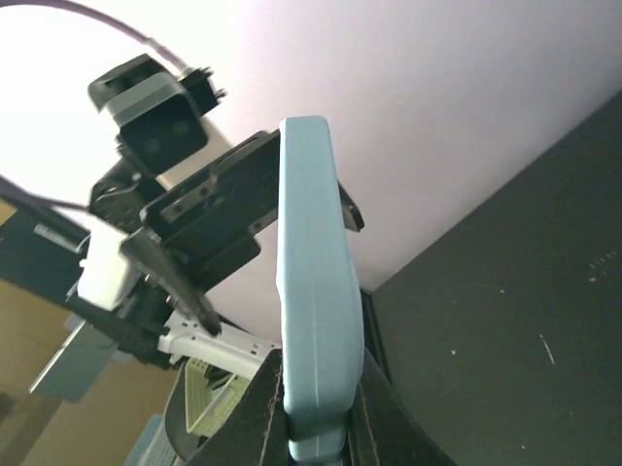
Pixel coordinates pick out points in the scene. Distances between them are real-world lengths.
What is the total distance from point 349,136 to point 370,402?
25.94 inches

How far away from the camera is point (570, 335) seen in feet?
1.434

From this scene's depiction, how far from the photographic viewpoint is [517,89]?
2.114 ft

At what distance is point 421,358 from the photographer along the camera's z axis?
23.32 inches

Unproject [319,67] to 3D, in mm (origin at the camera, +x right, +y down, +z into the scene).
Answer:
(20, -278, 631)

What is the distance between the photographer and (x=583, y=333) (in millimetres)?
427

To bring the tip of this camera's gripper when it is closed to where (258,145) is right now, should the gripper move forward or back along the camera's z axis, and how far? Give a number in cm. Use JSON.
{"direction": "forward", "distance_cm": 14.8}

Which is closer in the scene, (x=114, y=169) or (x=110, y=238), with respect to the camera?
(x=114, y=169)

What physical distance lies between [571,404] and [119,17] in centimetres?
80.3

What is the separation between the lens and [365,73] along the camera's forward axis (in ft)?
2.085

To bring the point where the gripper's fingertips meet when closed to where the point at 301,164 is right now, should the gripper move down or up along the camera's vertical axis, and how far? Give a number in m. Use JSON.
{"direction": "up", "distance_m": 0.050}

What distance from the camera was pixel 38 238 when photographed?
34.21 inches

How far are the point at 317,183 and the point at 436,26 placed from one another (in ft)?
2.098

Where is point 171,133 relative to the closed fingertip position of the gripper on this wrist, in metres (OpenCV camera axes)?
(-0.079, -0.090, 0.117)

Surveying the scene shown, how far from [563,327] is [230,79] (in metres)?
0.606

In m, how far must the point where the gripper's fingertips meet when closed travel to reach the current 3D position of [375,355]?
0.620

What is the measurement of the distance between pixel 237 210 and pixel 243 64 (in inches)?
18.03

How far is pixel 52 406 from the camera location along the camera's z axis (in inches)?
117.54

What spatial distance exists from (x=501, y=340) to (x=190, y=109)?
485mm

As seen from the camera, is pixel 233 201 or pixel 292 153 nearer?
pixel 292 153

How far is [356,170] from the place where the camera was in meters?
0.723

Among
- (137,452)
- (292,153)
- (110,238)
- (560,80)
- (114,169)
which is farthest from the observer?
(137,452)

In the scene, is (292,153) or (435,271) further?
(435,271)

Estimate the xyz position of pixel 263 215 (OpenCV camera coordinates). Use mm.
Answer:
(-31, -14, 272)

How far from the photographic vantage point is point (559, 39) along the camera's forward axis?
0.606 metres

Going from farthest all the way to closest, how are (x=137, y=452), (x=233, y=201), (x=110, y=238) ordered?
(x=137, y=452) → (x=110, y=238) → (x=233, y=201)

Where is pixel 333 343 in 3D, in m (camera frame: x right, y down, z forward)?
(0.005, 0.019, 0.065)
